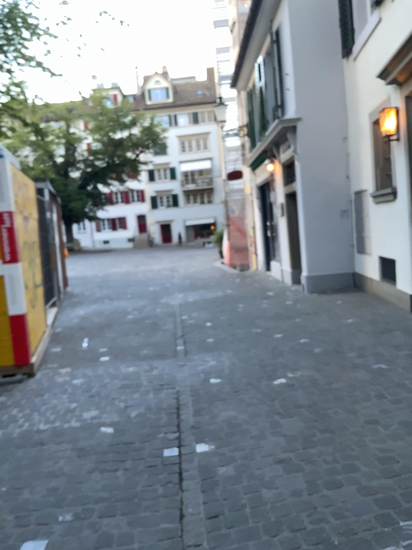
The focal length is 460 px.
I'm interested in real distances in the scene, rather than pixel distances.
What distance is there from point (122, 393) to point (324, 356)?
1790 mm

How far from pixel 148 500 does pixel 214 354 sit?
2.56 meters

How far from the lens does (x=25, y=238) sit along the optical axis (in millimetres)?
4820

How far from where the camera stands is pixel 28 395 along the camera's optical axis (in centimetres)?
397

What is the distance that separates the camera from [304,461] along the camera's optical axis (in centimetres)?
245

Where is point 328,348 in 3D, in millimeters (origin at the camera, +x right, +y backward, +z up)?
(1157, -4348, -741)

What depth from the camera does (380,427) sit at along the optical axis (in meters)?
2.70

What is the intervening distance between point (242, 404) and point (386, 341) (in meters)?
1.75

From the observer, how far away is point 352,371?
368 cm

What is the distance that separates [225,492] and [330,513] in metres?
0.53

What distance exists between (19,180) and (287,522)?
406cm

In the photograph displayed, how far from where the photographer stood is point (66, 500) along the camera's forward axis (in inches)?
92.1

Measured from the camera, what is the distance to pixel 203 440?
2.86m

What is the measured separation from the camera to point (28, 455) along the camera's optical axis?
287cm

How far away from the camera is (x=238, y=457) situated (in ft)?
8.53

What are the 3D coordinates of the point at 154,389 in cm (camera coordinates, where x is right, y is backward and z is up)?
(-43, -391, -101)

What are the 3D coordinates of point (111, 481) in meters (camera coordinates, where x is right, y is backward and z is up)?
(-0.50, -2.49, -1.14)
